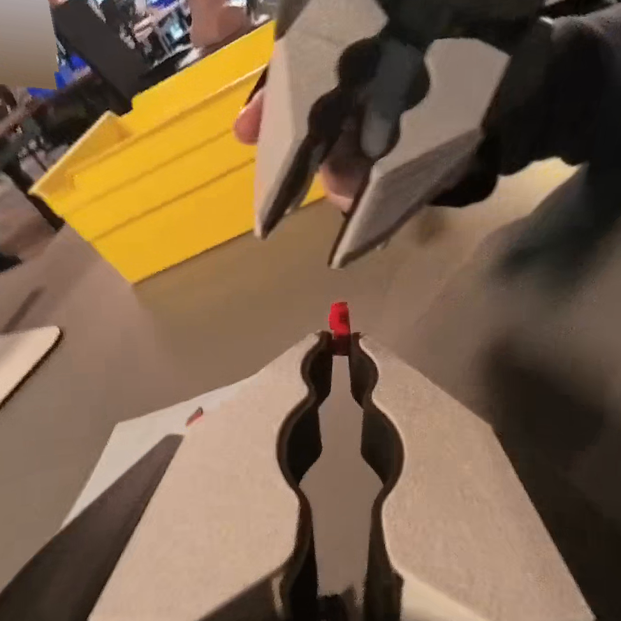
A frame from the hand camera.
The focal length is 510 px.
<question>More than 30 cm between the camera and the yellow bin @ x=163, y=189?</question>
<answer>yes</answer>
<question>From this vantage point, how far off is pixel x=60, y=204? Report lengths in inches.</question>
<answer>~16.9 in</answer>
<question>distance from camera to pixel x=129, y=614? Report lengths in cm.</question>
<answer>~6.1 cm</answer>
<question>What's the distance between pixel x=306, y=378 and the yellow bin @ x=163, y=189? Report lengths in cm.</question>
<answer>~35.0 cm</answer>
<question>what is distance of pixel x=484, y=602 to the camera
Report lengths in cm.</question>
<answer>~6.0 cm</answer>
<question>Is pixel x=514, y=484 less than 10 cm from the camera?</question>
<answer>yes</answer>
